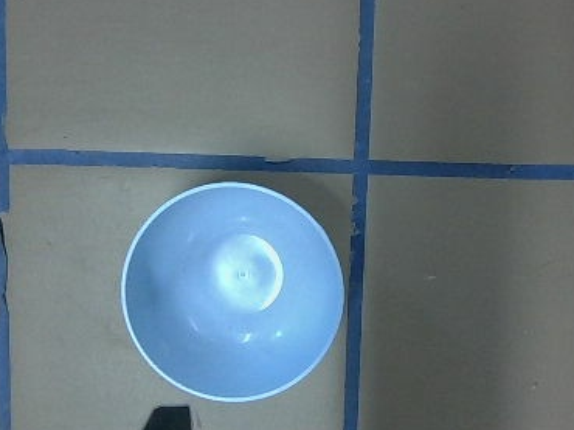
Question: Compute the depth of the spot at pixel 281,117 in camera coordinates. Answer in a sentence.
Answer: I'd say 0.487 m.

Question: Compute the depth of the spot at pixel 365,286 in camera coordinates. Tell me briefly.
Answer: 0.499 m, roughly.

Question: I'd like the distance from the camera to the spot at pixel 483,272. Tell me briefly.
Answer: Around 0.490 m.

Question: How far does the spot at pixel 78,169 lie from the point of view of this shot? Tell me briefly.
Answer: About 0.501 m from the camera.

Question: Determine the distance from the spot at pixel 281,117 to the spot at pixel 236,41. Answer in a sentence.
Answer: I get 0.059 m.

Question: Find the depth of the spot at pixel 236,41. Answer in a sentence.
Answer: It's about 0.481 m away.

